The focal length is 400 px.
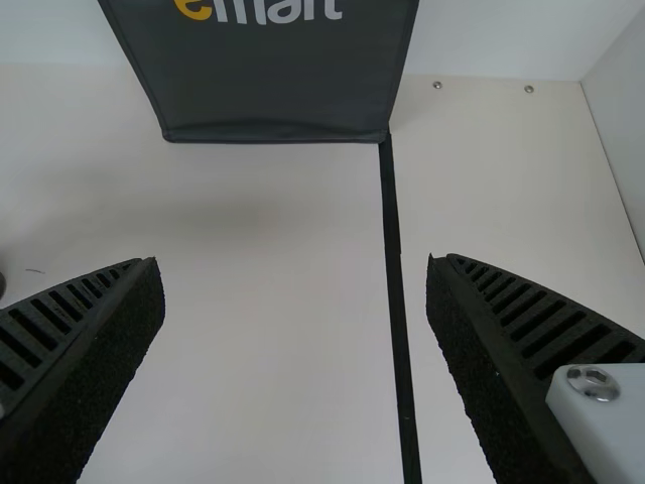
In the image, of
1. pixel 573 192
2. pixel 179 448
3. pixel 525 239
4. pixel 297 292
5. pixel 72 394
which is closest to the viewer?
pixel 72 394

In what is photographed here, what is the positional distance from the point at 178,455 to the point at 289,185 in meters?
0.320

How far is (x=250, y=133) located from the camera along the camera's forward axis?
1.679 feet

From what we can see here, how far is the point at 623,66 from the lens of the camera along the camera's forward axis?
523 millimetres

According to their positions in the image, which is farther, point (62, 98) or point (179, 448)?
point (62, 98)

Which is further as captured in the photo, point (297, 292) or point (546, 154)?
point (546, 154)

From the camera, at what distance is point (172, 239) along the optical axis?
0.467 metres

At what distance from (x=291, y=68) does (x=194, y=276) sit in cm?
25.1

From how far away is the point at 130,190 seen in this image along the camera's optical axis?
0.492m

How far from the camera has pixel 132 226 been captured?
47.2 cm

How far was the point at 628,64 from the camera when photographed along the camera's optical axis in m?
0.513

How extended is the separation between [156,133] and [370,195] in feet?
0.975

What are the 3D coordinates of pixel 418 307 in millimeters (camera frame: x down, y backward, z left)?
(74, -448, -108)

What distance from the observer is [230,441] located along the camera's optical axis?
38.3cm

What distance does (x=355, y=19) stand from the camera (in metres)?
0.363

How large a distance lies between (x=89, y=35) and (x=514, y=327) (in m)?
0.645

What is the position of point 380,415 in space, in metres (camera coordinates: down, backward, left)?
(0.176, -0.399, -0.058)

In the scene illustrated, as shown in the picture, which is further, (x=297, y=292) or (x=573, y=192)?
(x=573, y=192)

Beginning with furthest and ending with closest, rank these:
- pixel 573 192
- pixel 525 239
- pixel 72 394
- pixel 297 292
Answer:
pixel 573 192
pixel 525 239
pixel 297 292
pixel 72 394

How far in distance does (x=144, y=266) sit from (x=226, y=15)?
0.324 metres

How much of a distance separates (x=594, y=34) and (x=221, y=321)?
613 millimetres

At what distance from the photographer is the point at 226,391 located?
0.401 m

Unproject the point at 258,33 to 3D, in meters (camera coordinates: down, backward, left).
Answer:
(-0.195, -0.368, 0.061)
